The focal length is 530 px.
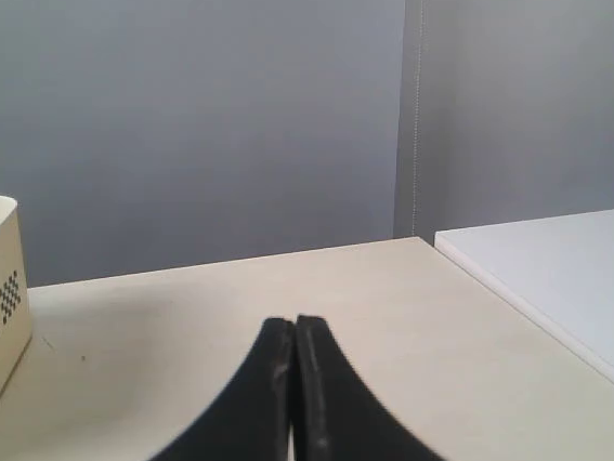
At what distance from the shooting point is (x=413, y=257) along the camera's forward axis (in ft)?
2.291

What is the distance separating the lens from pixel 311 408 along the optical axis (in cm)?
8.2

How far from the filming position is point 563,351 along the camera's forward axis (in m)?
0.508

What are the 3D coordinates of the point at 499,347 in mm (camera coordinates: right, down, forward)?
(181, 110, 514)

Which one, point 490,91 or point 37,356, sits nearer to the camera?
point 37,356

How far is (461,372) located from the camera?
481mm

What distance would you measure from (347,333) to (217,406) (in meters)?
0.469

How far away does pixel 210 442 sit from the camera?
7.1cm

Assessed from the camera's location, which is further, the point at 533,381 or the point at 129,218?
the point at 129,218

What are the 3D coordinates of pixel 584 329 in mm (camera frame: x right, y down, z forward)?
(265, 94, 523)

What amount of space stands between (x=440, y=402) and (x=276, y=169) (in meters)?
0.601

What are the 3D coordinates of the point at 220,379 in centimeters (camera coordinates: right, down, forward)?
(-7.7, 13.2, 48.0)

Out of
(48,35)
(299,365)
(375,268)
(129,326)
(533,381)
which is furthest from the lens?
(48,35)

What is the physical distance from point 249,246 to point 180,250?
0.419 feet

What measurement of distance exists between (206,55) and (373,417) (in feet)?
2.834

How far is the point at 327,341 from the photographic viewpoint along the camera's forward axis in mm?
104

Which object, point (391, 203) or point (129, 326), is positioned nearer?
point (129, 326)

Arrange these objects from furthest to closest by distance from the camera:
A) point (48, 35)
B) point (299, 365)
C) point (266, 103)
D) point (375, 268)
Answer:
point (266, 103), point (48, 35), point (375, 268), point (299, 365)

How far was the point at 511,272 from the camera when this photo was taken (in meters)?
0.632

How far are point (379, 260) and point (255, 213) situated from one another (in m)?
0.357

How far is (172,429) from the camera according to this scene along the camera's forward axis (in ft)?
1.395

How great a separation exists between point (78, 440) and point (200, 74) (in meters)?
0.620

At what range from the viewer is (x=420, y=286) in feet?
2.051
